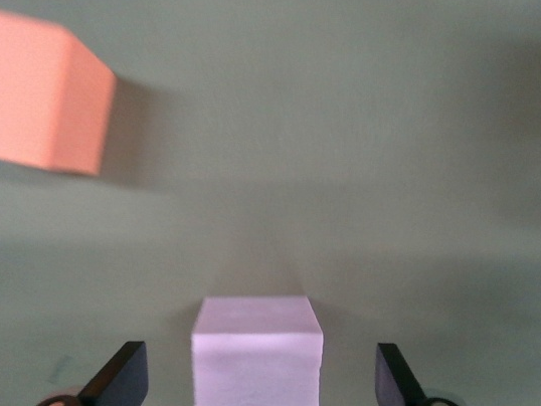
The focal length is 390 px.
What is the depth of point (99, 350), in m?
0.233
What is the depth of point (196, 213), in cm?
23.2
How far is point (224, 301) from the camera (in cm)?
22.7
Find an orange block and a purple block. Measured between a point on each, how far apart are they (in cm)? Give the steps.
Orange block: pixel (37, 90), depth ~ 16.3 cm
Purple block: pixel (256, 347), depth ~ 18.0 cm
Gap across the image ~ 14.6 cm
Depth gap = 18.0 - 16.3 = 1.7 cm
Distance = sqrt(gap across the image**2 + depth gap**2) = sqrt(14.6**2 + 1.7**2) = 14.7 cm
